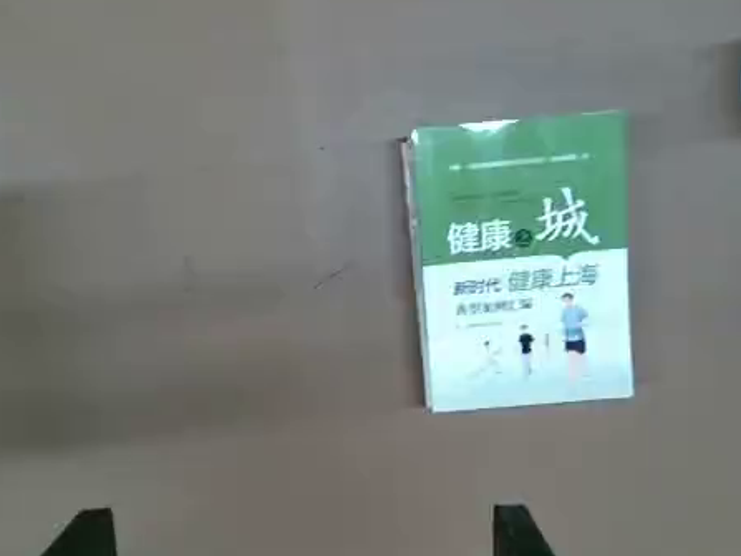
> Find the offset of the thicker green-and-white book from the fingertip point, expressed in the gripper frame. Give it in centimetres. Digits only. Positive means right and down and forward.
(+15.3, -3.1, +38.5)
